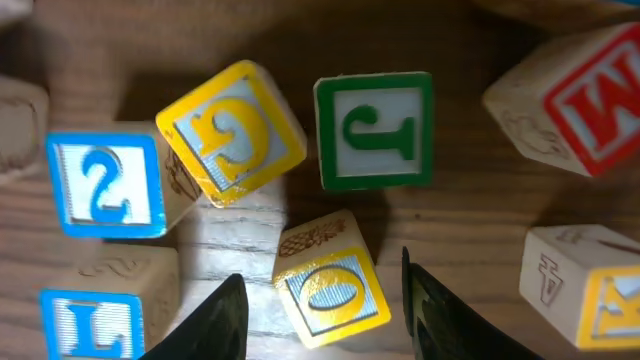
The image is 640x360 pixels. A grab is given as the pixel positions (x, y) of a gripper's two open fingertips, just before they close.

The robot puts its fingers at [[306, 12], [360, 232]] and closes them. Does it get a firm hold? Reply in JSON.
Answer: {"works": false, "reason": "blocked"}

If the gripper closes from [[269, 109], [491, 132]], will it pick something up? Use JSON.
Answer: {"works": false, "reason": "blocked"}

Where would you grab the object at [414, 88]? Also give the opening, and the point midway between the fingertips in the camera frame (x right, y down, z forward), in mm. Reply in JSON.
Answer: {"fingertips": [[350, 49], [371, 193]], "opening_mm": 47, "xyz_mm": [15, -18, 107]}

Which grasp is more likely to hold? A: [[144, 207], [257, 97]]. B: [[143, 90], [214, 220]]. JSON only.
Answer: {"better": "B", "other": "too_narrow"}

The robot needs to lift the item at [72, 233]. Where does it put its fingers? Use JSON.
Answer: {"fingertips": [[161, 73], [231, 227]]}

